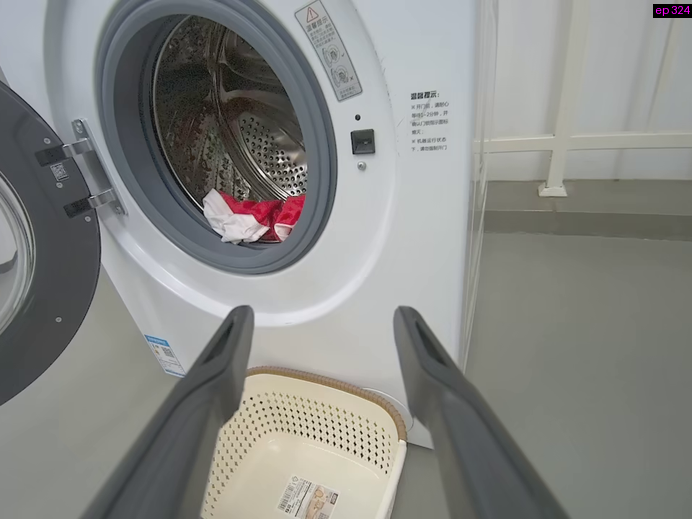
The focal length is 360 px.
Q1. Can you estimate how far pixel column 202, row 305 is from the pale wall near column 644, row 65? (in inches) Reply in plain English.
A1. Between the pale wall near column 644, row 65 and pixel column 202, row 305, the distance is 50.7 inches.

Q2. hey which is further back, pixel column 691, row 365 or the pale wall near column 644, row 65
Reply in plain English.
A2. Between pixel column 691, row 365 and the pale wall near column 644, row 65, the greater distance from the camera belongs to the pale wall near column 644, row 65.

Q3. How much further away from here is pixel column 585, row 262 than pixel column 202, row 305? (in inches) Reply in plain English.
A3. Measured from the camera, pixel column 585, row 262 sits behind pixel column 202, row 305 by 16.6 inches.

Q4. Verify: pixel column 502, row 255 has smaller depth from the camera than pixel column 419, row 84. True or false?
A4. False

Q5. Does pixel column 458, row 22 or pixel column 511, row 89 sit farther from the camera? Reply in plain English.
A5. In this photo, of pixel column 458, row 22 and pixel column 511, row 89, the more distant one is pixel column 511, row 89.

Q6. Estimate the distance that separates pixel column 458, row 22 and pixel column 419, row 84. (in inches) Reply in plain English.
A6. Pixel column 458, row 22 and pixel column 419, row 84 sit about 1.8 inches from each other.

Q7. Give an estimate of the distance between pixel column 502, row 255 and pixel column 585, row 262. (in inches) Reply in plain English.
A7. Pixel column 585, row 262 lies at a distance from pixel column 502, row 255 of about 7.9 inches.

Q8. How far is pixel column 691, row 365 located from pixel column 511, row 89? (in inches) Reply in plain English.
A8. As the crow flies, pixel column 691, row 365 to pixel column 511, row 89 is 34.5 inches.

